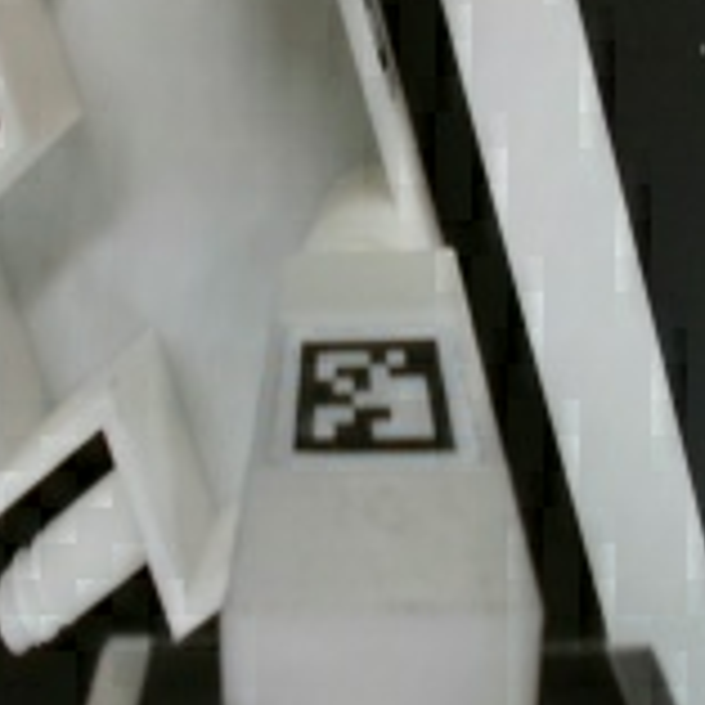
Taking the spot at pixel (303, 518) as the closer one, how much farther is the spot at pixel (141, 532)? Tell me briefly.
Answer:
By about 7.8 cm.
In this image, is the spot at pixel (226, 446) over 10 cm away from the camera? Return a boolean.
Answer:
true
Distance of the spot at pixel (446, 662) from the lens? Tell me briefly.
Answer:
About 6.6 cm from the camera.
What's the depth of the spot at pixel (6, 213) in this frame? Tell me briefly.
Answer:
Around 16.9 cm.
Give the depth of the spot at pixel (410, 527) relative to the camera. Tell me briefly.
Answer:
Depth: 7.3 cm.
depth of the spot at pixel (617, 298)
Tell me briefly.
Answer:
Around 13.1 cm.
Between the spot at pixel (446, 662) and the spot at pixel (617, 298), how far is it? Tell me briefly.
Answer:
roughly 7.8 cm
